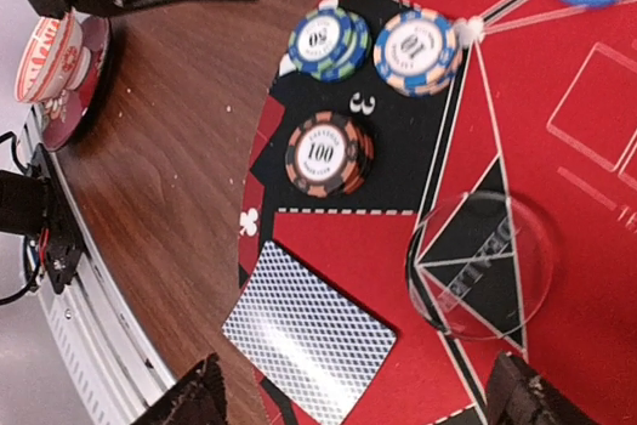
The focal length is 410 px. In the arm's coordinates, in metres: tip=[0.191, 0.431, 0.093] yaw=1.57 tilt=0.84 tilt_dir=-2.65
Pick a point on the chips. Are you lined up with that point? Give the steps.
Chips: at (323, 156)
Spot straight below the gripper: (448, 341)
Offset right in the image ≈ -0.050 m
Offset up in the image ≈ 0.086 m
Image right, in the arm's axes = (cos(yaw), sin(yaw)) = (cos(1.57), sin(1.57)) = (0.001, 1.000)
Image up, in the arm's axes = (-sin(yaw), cos(yaw)) = (-1.000, 0.001)
Move = offset right · image right + offset up · image up = -0.050 · (0.001, 1.000) + 0.086 · (-1.000, 0.001) = (-0.086, -0.050) m
New position = tip + move = (0.191, 0.431) + (-0.086, -0.050) = (0.105, 0.381) m
Distance to move = √((-0.086)² + (-0.050)²) = 0.099 m
Lined up (within 0.02 m)? 0.099 ≥ 0.02, so no
